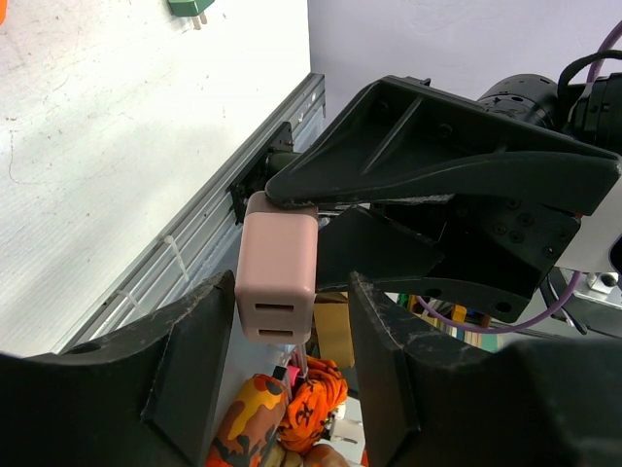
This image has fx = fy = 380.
Question: Distance of the pink charger plug from the lens?
(A) 80 mm
(B) 182 mm
(C) 121 mm
Answer: (C)

Question: Please work out how wide the pink charger plug is.
Answer: 25 mm

Question: How big is the pink charger plug along its longest side?
(A) 228 mm
(B) 23 mm
(C) 49 mm
(D) 106 mm
Answer: (C)

